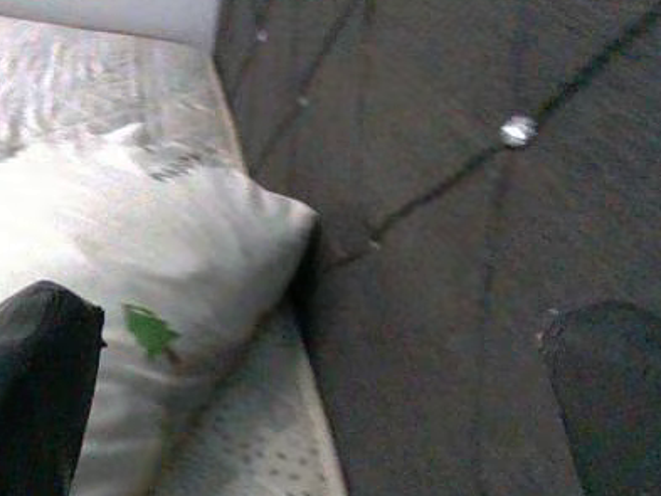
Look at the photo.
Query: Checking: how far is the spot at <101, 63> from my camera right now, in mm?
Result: 1176 mm
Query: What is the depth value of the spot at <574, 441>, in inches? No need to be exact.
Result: 4 in
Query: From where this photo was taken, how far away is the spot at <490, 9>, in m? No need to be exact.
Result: 0.41 m
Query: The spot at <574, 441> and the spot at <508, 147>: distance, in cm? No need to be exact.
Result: 30 cm
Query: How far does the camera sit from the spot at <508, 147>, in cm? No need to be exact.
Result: 38 cm
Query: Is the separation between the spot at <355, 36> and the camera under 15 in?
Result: no
